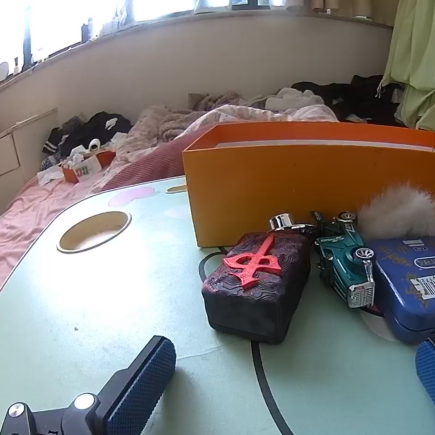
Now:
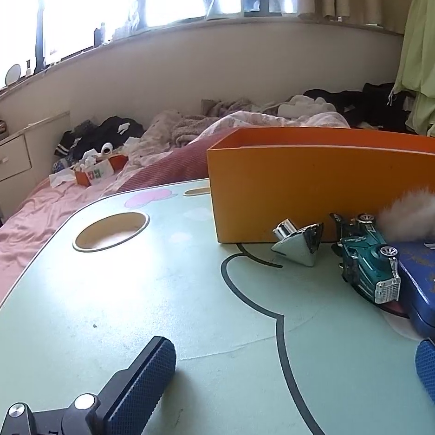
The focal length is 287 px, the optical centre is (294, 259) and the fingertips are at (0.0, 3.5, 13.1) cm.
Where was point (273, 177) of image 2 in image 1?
[249, 178]
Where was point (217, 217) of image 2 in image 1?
[194, 217]
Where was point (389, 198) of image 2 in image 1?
[368, 195]
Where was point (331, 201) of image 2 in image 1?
[312, 199]
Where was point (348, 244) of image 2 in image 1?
[325, 244]
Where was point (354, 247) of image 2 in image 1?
[331, 248]
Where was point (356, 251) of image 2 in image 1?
[332, 253]
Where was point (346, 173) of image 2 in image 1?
[325, 172]
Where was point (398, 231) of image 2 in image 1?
[376, 230]
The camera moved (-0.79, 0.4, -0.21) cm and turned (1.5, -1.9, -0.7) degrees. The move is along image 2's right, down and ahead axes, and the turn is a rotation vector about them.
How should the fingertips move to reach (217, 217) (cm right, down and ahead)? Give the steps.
Match in image 1: (194, 217)
Lens distortion: too large to triangulate
Depth ≈ 18.4 cm
Right of the camera ≈ -5.1 cm
Down from the camera ≈ -2.8 cm
From the fingertips = (right, down, depth) - fingertips = (-5.1, -2.8, 18.4) - (0.0, 3.5, 13.1) = (-5.1, -6.3, 5.3) cm
Between the fingers? no
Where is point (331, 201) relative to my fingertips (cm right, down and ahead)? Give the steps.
Match in image 1: (312, 199)
Lens distortion: small
Corrected for the turn = (312, 199) rotated by (-1.5, 1.9, 0.7) degrees = (322, 207)
Disparity in x = 322 - 331 = -9 px, too small to triangulate
Depth ≈ 17.4 cm
Right of the camera = (x - centre x) * depth / focal length = (331 - 294) * 17.4 / 287 = 2.2 cm
Down from the camera = (y - centre y) * depth / focal length = (201 - 259) * 17.4 / 287 = -3.5 cm
From the fingertips = (right, down, depth) - fingertips = (2.2, -3.5, 17.4) - (0.0, 3.5, 13.1) = (2.2, -7.0, 4.3) cm
Between the fingers? no
